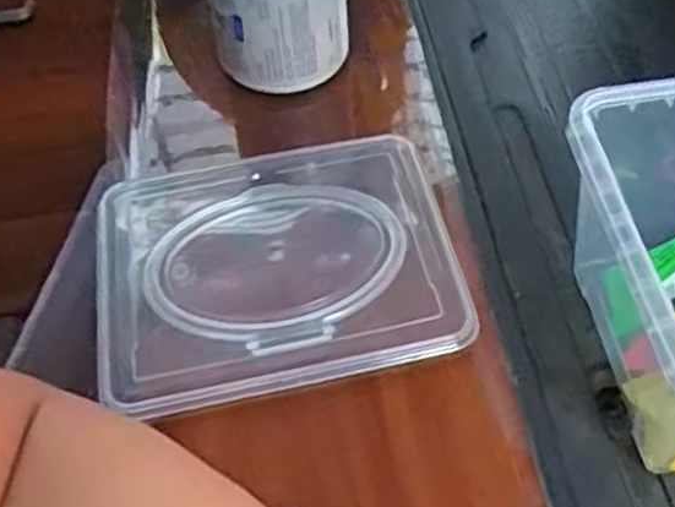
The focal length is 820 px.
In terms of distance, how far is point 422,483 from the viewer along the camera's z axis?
15.01 inches

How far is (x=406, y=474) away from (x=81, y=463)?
143 millimetres

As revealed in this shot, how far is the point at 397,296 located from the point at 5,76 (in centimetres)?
63.7

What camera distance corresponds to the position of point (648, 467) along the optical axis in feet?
1.28

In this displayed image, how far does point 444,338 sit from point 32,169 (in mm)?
737

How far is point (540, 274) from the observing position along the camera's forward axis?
0.47m

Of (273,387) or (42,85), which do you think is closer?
(273,387)

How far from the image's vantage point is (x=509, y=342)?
0.43 meters

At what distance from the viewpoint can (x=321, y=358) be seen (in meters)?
0.42

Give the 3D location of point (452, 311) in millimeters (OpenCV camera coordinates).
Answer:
(60, 30, 423)

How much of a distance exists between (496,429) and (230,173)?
0.701 ft

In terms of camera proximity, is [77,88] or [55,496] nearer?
[55,496]

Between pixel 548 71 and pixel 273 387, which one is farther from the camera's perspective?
pixel 548 71

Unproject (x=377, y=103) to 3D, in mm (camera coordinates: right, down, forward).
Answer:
(39, -143, 771)

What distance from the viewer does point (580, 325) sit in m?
0.45

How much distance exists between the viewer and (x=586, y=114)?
371mm

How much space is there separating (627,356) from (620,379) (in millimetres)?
12

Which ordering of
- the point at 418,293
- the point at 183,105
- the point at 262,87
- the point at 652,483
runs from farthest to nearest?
the point at 183,105 → the point at 262,87 → the point at 418,293 → the point at 652,483

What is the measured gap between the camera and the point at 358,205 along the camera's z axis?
47.0 cm

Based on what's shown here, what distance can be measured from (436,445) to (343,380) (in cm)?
5.7

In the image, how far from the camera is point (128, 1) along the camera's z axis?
77.2cm

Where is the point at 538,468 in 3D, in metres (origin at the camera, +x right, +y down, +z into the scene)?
(0.094, 0.099, 0.382)

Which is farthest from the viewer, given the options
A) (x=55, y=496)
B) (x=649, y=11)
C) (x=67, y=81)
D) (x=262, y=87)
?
(x=67, y=81)
